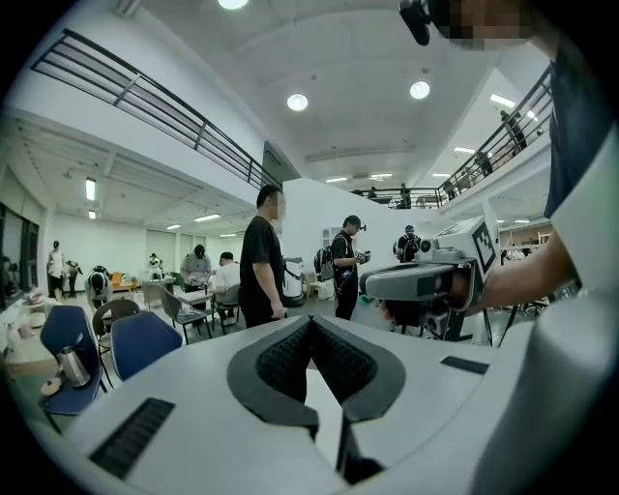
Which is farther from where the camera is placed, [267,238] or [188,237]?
[188,237]

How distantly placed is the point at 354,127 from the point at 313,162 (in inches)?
116.28

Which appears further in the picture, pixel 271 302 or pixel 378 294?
pixel 271 302

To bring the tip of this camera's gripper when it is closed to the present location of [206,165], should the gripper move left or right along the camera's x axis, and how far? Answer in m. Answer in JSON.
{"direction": "left", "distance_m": 1.924}

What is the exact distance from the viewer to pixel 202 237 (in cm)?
644.6

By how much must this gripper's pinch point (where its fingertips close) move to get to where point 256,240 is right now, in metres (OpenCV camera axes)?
(-0.364, -0.077, 0.833)

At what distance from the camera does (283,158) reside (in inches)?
221.14

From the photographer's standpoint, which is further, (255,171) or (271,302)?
(255,171)

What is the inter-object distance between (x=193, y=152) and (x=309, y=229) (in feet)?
11.65

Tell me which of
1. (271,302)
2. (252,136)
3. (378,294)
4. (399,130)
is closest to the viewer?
(378,294)

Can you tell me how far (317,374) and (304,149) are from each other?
7583 mm

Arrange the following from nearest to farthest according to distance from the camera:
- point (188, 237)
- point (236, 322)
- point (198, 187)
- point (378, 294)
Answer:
point (378, 294) < point (236, 322) < point (198, 187) < point (188, 237)

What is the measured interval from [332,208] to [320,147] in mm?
3730

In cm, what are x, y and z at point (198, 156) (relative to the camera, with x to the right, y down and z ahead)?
(-197.0, -155.8, 198.3)

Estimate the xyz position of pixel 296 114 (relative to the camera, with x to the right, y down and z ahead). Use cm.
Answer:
(-47.9, -460.4, 417.1)

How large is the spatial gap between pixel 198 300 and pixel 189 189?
2.53 meters

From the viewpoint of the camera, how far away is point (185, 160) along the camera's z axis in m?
1.75

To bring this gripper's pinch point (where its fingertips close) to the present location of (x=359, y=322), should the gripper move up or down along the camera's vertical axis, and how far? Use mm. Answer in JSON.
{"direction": "down", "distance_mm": 1351}

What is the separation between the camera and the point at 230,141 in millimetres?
2830

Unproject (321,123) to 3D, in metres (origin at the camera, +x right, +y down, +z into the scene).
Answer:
(0.443, -4.602, 4.620)

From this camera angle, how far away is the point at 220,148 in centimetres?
262.6

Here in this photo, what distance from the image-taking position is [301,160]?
676.5 cm

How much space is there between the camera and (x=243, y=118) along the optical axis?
325.0 centimetres

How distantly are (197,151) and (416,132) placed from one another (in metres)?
7.57

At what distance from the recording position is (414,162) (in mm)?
6436

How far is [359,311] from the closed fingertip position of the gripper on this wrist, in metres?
3.20

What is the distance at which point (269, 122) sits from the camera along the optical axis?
396.7 cm
